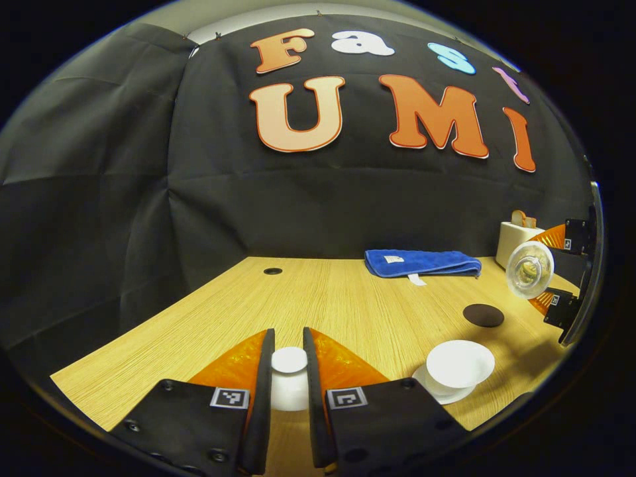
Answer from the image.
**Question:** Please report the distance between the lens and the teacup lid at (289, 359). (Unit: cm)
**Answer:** 10.0

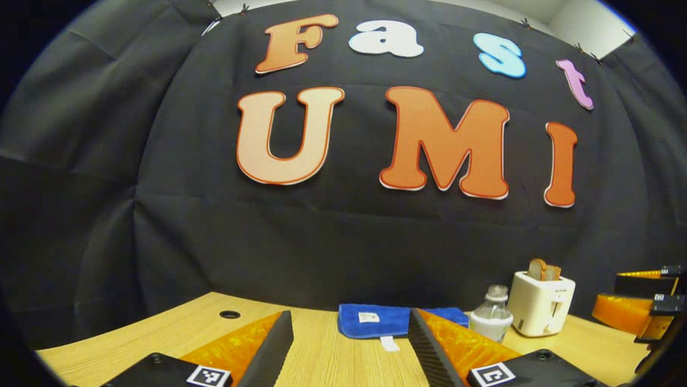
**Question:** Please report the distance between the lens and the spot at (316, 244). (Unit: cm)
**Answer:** 61.5

